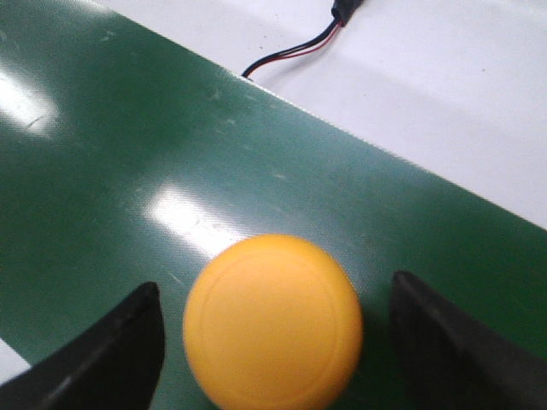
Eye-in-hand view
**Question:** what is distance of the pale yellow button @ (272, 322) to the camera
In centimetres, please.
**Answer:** It's 9.9 centimetres away.

